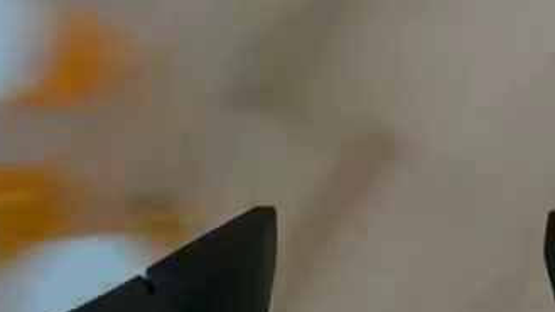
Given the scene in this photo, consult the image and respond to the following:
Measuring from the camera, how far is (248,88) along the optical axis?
0.211 m

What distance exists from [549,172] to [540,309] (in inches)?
2.25

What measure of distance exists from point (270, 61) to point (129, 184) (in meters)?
0.071

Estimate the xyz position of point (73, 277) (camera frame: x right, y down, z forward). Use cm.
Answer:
(-7.5, 4.6, 22.3)

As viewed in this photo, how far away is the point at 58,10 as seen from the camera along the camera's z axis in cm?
21.3

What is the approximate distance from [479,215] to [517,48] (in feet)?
0.224

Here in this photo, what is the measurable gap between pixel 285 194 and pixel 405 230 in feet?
0.162

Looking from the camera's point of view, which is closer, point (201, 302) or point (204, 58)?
point (201, 302)

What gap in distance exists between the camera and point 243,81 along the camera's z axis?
0.692 feet

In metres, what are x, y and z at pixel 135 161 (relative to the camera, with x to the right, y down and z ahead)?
(-0.052, 0.002, 0.217)

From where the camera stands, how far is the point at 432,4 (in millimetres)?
203

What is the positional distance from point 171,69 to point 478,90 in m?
0.118

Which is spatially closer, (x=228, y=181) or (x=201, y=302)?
(x=201, y=302)

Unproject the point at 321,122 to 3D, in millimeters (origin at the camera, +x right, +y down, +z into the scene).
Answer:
(17, -13, 211)

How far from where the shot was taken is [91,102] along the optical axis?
21.6 cm

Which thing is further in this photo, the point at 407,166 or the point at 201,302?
the point at 407,166

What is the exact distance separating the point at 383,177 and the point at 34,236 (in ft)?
0.438

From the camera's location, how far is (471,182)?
0.209 m

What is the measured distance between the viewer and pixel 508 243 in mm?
210

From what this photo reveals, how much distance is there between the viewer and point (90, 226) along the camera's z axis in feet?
0.724

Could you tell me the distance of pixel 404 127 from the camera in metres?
0.208
